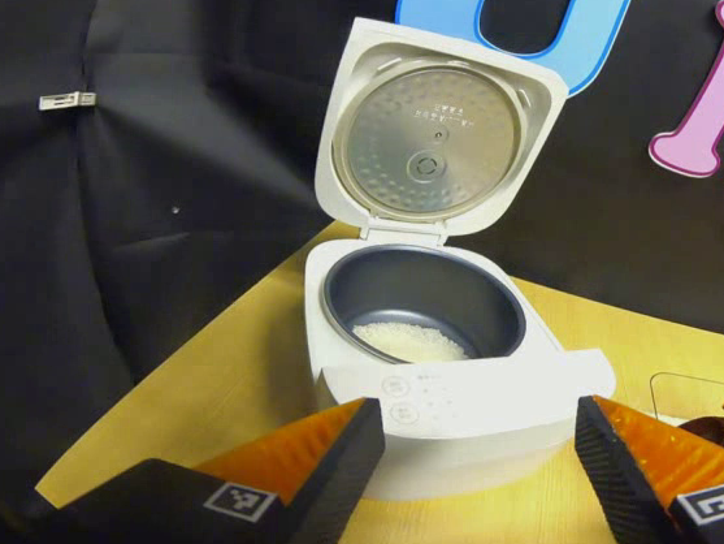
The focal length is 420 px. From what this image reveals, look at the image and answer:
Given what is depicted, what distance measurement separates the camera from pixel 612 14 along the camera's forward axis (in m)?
0.34

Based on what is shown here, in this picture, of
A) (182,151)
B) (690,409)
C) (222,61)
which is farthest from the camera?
(182,151)

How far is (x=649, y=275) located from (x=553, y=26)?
50.0cm

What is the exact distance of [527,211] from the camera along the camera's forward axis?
0.60 metres

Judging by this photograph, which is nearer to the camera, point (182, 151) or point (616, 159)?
point (616, 159)

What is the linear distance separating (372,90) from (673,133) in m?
0.41

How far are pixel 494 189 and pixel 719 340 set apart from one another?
0.66 meters

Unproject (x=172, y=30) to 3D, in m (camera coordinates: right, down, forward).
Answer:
(-0.354, -0.416, 0.532)

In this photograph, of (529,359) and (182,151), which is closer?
(529,359)

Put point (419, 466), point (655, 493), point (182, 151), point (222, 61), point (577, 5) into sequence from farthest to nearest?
point (182, 151), point (222, 61), point (577, 5), point (419, 466), point (655, 493)

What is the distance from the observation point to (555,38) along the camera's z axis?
0.39 metres

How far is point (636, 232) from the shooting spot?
1.801ft

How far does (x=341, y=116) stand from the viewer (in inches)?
14.66

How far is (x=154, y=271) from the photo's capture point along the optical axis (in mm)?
745

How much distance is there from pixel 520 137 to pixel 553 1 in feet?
0.70

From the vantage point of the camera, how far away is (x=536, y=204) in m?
0.59

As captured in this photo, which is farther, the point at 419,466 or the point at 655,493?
the point at 419,466

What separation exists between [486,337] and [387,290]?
131 millimetres

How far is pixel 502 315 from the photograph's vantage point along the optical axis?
431mm

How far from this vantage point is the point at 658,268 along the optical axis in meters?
0.58

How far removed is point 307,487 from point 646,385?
623 millimetres

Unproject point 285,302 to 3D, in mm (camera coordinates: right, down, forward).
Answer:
(-112, 51, 592)

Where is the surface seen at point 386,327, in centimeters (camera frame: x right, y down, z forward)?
(2.8, 7.6, 50.1)
